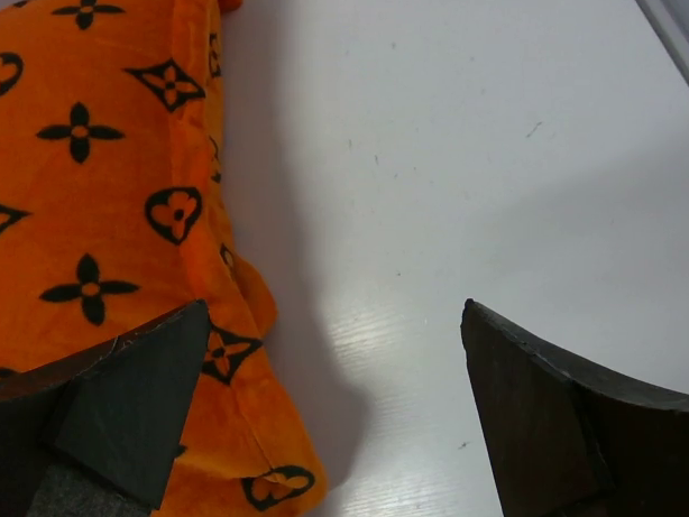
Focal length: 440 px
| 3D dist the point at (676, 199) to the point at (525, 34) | 21 cm |
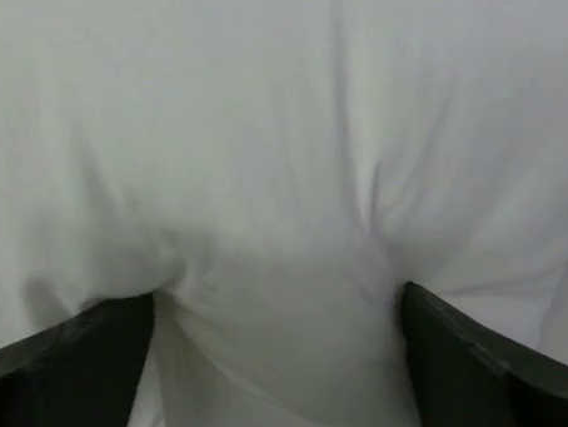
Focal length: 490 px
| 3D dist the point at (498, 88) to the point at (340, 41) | 4 cm |
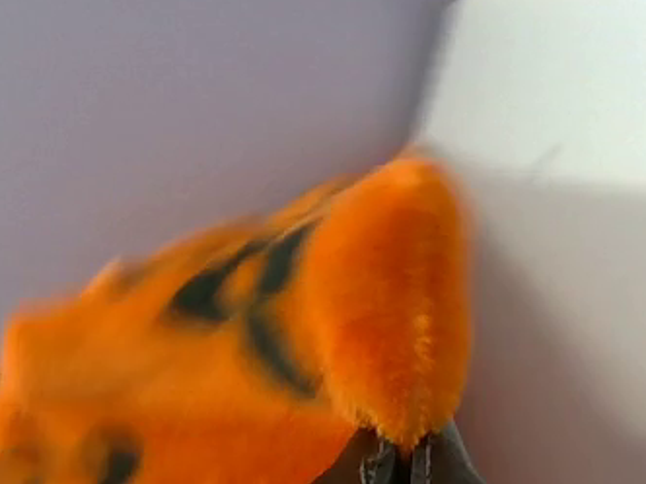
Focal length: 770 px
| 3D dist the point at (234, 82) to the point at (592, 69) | 38 cm |
